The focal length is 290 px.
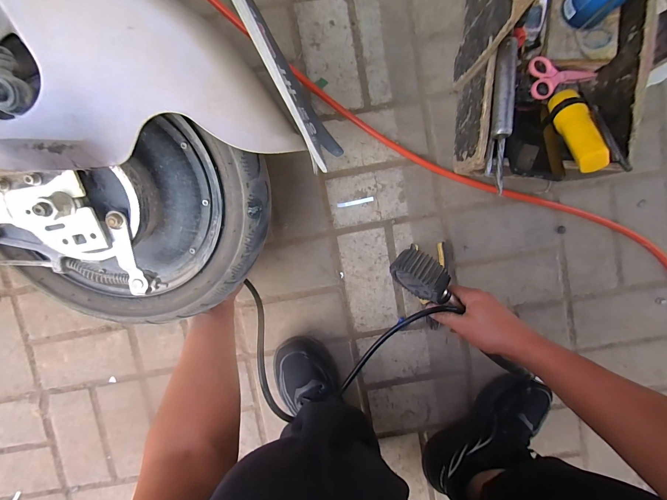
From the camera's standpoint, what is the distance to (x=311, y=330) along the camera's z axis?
0.530 m

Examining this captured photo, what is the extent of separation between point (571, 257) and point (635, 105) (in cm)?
23.9

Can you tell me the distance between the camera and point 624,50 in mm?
413

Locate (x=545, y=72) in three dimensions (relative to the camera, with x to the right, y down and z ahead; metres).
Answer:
(0.321, -0.270, 0.438)

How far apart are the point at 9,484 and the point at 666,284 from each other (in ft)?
4.161

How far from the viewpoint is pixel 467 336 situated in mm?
363

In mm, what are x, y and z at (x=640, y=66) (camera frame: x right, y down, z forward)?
(416, -248, 390)

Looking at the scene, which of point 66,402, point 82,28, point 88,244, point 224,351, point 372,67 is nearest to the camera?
point 82,28

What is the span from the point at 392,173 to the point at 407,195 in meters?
0.046

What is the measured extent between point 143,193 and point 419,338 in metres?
0.476

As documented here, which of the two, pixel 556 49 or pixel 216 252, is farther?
pixel 556 49

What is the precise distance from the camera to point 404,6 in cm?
48.4

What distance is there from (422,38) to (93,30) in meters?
0.462

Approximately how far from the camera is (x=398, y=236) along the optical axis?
516 mm

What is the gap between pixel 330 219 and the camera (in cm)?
51.3

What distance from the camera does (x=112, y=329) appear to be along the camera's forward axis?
535mm

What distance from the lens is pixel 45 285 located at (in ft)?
1.227

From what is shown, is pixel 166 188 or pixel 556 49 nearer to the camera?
pixel 166 188

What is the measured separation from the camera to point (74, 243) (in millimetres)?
301

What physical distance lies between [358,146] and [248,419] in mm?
550

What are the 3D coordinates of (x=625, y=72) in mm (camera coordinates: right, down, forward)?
(415, -252, 410)

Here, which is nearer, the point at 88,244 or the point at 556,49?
the point at 88,244

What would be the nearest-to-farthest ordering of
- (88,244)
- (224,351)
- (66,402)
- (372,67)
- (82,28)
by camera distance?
(82,28) → (88,244) → (224,351) → (372,67) → (66,402)
